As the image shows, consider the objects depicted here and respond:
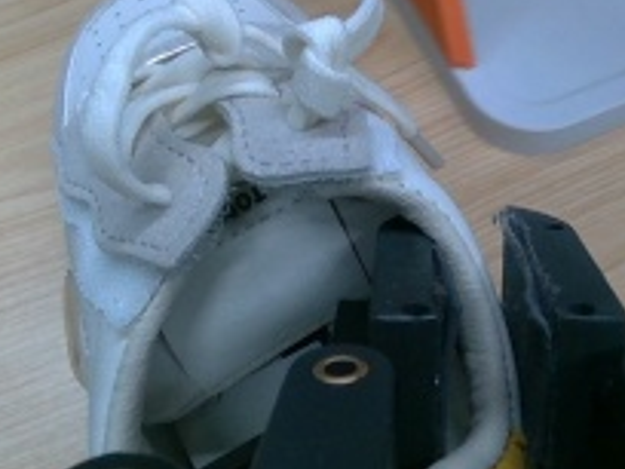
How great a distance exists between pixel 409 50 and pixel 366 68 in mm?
15

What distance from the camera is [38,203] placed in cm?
19.9

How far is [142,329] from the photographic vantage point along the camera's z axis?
3.64 inches

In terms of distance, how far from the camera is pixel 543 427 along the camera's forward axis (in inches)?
3.07

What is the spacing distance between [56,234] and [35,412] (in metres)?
0.048

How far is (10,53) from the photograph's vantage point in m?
0.224

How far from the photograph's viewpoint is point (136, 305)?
92 mm

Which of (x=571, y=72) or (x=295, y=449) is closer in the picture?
(x=295, y=449)

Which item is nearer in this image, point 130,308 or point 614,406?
point 614,406

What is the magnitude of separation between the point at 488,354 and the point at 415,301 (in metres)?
0.017

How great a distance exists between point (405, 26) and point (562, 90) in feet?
0.184

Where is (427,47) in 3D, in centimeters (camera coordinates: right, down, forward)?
(3.6, -5.8, 20.2)

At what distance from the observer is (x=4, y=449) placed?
170mm

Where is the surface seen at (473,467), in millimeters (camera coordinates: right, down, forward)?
(19, 28, 78)

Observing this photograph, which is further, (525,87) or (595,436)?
(525,87)

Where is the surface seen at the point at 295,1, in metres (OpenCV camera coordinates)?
(-0.005, -0.077, 0.222)

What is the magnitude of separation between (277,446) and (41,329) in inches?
5.41

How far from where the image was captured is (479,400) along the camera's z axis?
0.087 meters

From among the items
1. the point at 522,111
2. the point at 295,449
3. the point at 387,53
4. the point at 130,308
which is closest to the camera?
the point at 295,449

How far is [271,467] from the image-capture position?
5.9 centimetres

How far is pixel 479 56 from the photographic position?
0.193 meters

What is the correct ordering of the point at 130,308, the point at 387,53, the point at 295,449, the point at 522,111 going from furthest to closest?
the point at 387,53
the point at 522,111
the point at 130,308
the point at 295,449

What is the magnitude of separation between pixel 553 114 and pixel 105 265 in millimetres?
133
